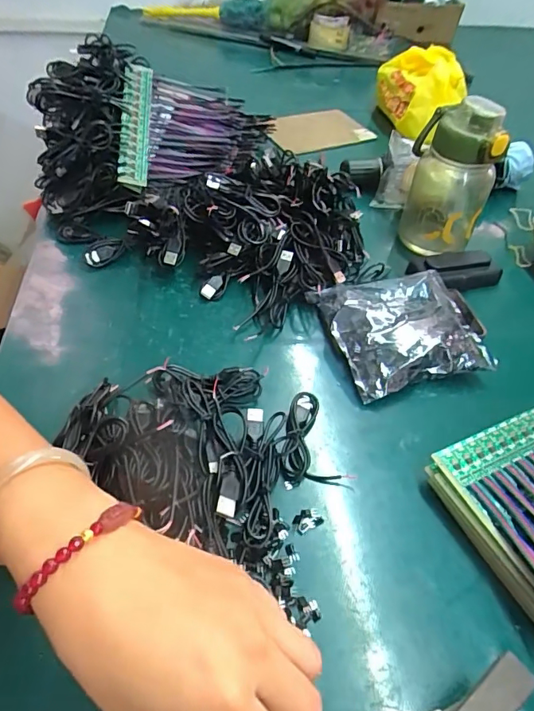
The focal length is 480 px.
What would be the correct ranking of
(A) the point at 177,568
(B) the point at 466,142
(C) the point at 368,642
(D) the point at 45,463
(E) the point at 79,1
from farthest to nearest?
1. (E) the point at 79,1
2. (B) the point at 466,142
3. (C) the point at 368,642
4. (D) the point at 45,463
5. (A) the point at 177,568

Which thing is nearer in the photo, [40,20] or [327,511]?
[327,511]

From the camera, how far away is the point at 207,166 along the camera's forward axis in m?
0.575

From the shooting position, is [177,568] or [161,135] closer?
[177,568]

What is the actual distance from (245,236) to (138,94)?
0.805ft

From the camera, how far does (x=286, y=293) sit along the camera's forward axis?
0.502 metres

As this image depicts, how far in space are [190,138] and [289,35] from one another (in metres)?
0.586

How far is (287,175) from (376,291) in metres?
0.167

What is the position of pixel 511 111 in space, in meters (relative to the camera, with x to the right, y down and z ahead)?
(0.490, -0.490, 0.950)

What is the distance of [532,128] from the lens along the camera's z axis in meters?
0.954

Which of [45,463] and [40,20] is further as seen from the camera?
[40,20]

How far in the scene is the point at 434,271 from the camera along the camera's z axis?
525 millimetres

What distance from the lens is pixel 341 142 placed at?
2.572ft

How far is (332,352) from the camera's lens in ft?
1.562

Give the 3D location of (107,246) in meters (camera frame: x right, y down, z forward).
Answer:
(-0.174, -0.119, 0.523)

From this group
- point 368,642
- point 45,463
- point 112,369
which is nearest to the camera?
point 45,463

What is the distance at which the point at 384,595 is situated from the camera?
0.327 meters

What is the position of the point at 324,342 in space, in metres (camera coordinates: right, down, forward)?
(0.058, -0.013, 0.485)

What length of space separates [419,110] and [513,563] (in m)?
0.666

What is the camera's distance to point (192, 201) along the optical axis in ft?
1.693

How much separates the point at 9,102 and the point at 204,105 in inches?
32.43

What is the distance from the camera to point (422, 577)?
33.7 cm

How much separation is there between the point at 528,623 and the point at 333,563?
0.434ft
